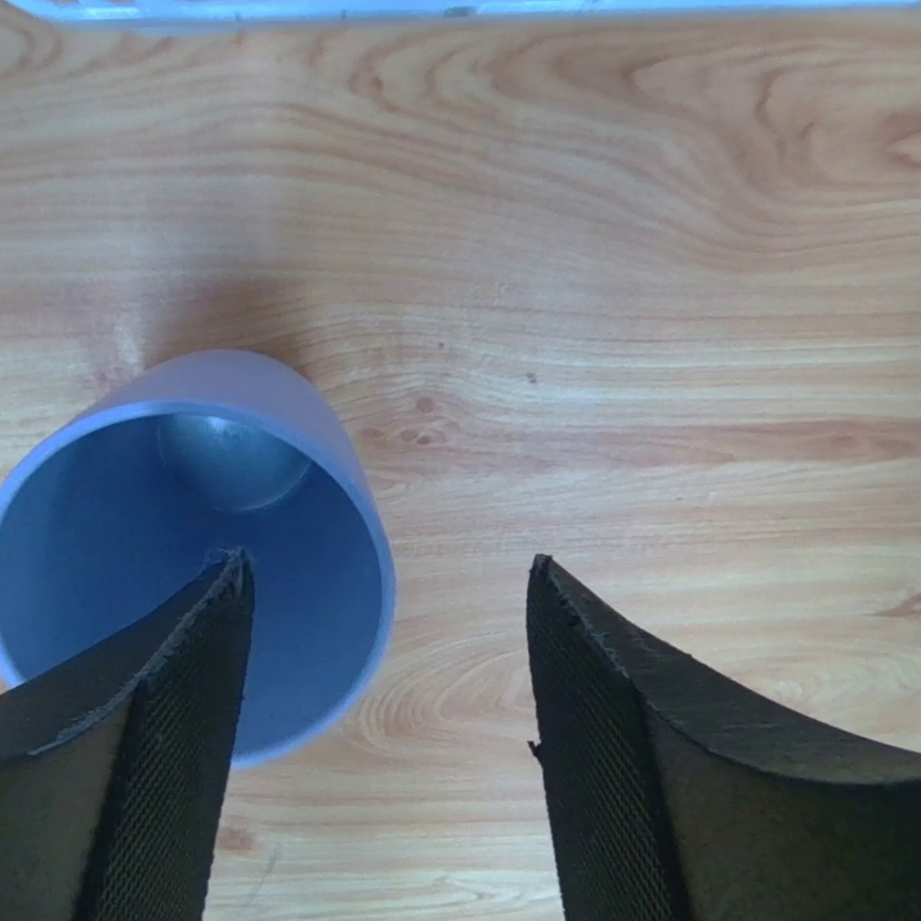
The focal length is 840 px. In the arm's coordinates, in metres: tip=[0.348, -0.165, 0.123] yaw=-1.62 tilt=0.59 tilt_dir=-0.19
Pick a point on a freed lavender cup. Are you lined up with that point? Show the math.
Freed lavender cup: pixel (201, 465)
Going straight down, the gripper lands at: (385, 556)
Offset right in the image ≈ -0.047 m
Offset up in the image ≈ -0.014 m (measured in the arm's xy plane; from this camera angle, the point appears above the landing spot)
Image right, in the arm's axes = (cos(yaw), sin(yaw)) = (cos(-1.62), sin(-1.62)) = (-0.049, -0.999)
Image up, in the arm's axes = (-sin(yaw), cos(yaw)) = (0.999, -0.049)
Move = offset right * image right + offset up * image up = -0.047 * (-0.049, -0.999) + (-0.014) * (0.999, -0.049) = (-0.012, 0.048) m
New position = tip + move = (0.348, -0.165) + (-0.012, 0.048) = (0.336, -0.117) m
Distance to move = sqrt((-0.012)^2 + 0.048^2) = 0.049 m
Lined up (within 0.02 m)? 0.049 >= 0.02, so no
